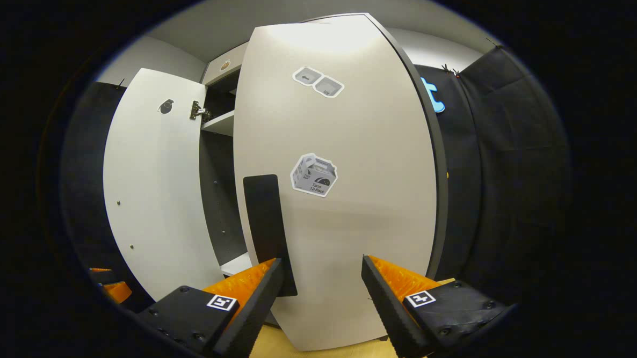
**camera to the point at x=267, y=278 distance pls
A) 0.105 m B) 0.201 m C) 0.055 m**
A) 0.105 m

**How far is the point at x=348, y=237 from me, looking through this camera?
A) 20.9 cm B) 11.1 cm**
A) 20.9 cm

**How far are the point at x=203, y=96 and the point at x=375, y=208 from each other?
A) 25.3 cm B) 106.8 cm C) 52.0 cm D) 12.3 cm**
C) 52.0 cm

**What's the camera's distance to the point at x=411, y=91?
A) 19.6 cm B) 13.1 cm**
A) 19.6 cm

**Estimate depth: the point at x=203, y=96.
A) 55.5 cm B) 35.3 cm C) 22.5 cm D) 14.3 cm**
B) 35.3 cm

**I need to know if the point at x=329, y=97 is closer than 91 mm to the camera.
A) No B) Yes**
A) No

